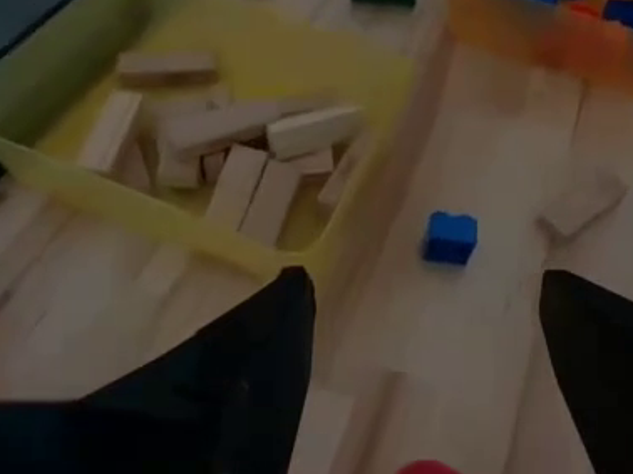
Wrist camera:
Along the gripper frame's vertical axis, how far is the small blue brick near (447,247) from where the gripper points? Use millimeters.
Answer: 94 millimeters down
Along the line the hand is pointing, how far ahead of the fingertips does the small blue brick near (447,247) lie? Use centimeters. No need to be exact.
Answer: 23 centimeters
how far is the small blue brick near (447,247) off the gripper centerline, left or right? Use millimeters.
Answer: 29 millimeters to the right
